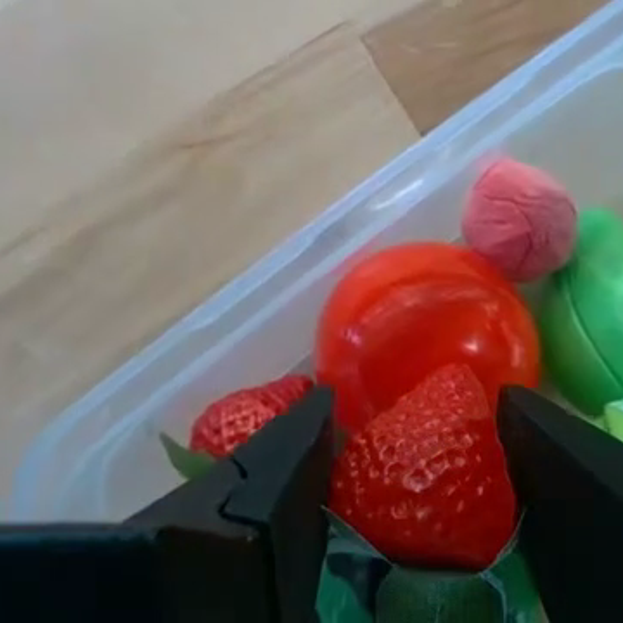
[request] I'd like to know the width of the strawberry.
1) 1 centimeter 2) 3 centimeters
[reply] 2
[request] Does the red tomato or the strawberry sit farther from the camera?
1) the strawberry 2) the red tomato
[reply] 2
